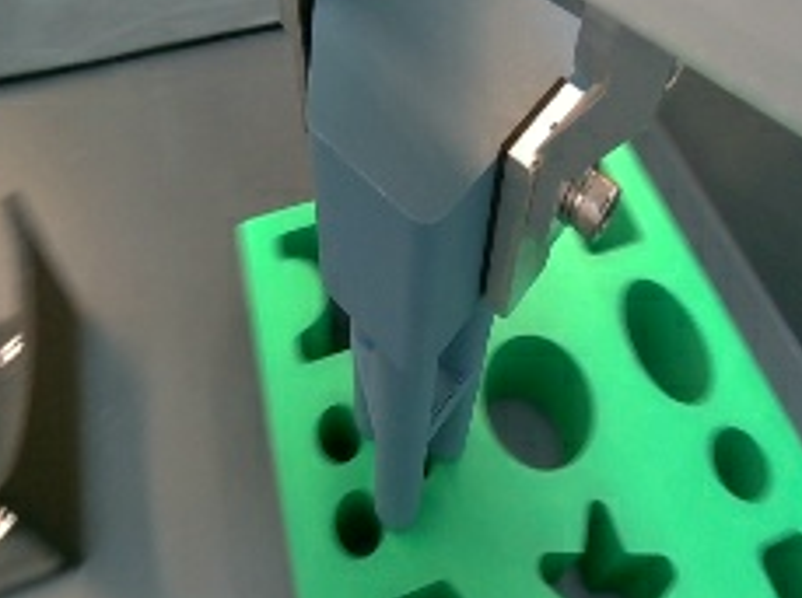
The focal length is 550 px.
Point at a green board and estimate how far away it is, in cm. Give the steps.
Pixel: (670, 484)
Endpoints: (285, 509), (789, 425)
Apparent span = sqrt((789 - 285)**2 + (509 - 425)**2) = 511 px
Actual span ~ 23.1 cm
Depth = focal length * actual span / apparent span = 550 * 23.1 / 511 = 24.9 cm
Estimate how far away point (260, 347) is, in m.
0.261
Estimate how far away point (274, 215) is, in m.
0.296
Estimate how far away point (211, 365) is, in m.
0.312
